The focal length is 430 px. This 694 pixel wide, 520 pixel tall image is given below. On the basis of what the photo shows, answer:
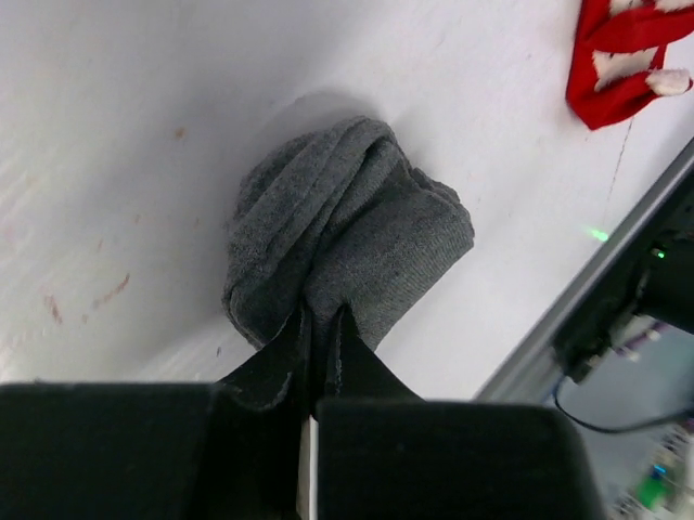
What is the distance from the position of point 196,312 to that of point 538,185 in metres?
0.18

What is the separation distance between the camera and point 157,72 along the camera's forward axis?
0.373ft

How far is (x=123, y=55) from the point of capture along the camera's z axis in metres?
0.11

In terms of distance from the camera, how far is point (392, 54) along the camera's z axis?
15.0 cm

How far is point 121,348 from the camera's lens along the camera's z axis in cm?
13.7

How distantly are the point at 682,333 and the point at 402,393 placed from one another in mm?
536

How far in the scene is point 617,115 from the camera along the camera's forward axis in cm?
22.2

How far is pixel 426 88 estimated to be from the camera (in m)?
0.16

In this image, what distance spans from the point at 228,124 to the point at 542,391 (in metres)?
0.30

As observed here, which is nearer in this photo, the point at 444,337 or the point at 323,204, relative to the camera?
the point at 323,204

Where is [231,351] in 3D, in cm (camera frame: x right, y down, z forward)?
(-4.3, 3.3, 16.0)

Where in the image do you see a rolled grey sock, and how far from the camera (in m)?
[347, 222], 0.146 m

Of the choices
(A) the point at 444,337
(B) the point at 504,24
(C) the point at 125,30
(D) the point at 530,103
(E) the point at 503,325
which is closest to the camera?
(C) the point at 125,30

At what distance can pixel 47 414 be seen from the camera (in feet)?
0.11

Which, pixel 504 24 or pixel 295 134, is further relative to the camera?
pixel 504 24

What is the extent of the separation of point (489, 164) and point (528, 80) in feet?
0.13

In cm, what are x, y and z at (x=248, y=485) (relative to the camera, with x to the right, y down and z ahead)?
(-1.1, 2.6, 4.9)

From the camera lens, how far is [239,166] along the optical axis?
136mm
